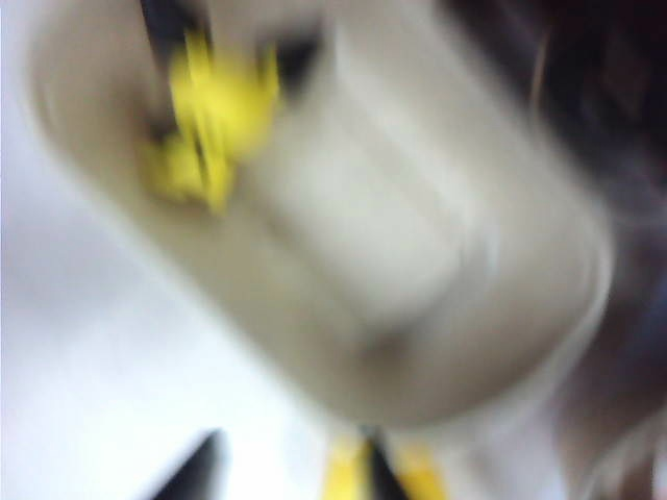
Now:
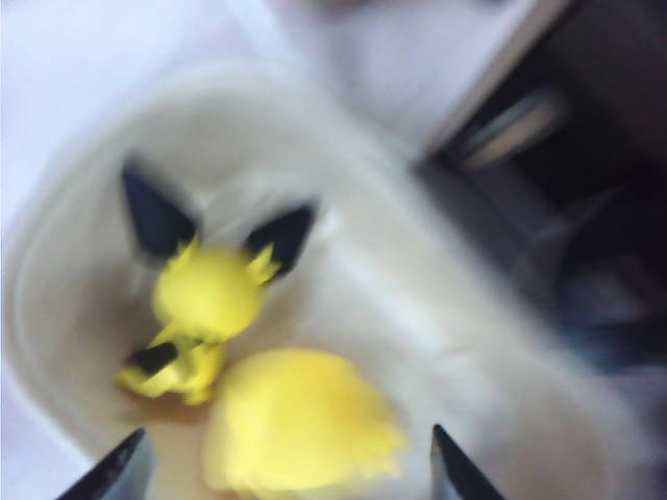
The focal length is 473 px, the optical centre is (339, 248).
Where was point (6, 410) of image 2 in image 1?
[30, 198]
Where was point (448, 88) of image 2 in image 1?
out of view
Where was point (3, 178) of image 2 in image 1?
out of view
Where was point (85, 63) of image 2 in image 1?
out of view
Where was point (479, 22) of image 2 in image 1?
out of view
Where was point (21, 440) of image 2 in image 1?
[45, 225]
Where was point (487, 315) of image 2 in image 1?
[488, 134]
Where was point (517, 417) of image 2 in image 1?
[502, 232]
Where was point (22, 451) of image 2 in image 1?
[47, 236]
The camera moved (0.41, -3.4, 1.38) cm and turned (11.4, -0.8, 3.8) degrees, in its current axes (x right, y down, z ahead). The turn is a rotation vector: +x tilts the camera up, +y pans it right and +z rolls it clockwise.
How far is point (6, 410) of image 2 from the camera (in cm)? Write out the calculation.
Match in image 1: (30, 198)
Lens distortion: small
Corrected for the turn = (30, 198) rotated by (-11.4, 0.8, -3.8) degrees = (39, 313)
Shift in y = 313 - 410 = -97 px
Pixels from centre = 313 - 248 = 65 px
Depth = (focal length * move down - pixels from centre * move ahead) / shift = (473 * (-3.4) - 65 * 1.38) / (-97) = (-1608.2 - 89.7) / (-97) = -1697.9 / (-97) = 17.5 cm
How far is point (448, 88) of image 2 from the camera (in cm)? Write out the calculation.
Match in image 1: out of view, so can't triangulate
Depth ≈ 17.8 cm
